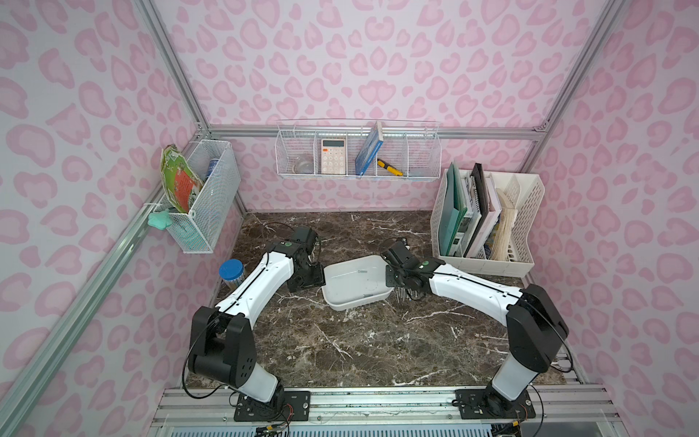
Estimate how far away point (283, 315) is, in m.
0.920
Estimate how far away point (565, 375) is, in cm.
80.5
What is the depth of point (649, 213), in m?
0.658
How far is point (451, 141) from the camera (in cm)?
102.2
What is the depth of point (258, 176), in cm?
114.1
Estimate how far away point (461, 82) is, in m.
0.873
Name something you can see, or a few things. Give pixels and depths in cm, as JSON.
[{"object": "black notebook", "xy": [478, 184], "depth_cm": 89.2}, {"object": "pink white book", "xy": [493, 211], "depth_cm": 80.4}, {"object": "clear round glass dish", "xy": [303, 167], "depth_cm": 95.6}, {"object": "blue lidded jar", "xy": [229, 269], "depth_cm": 80.8}, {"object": "white desktop file organizer", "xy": [482, 220], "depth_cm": 82.9}, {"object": "beige woven fan", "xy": [508, 214], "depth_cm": 91.5}]
